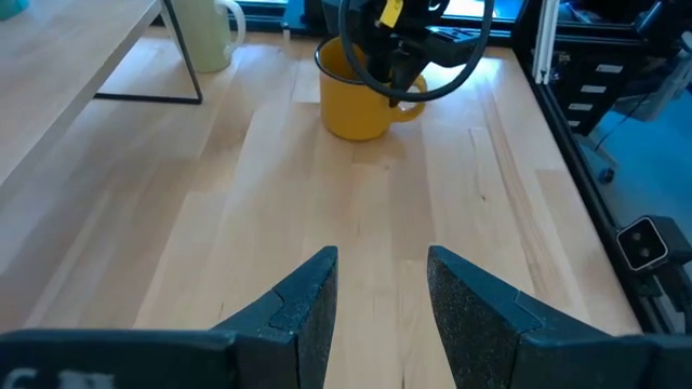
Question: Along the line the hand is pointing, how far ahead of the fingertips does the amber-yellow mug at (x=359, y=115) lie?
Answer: 34.6 centimeters ahead.

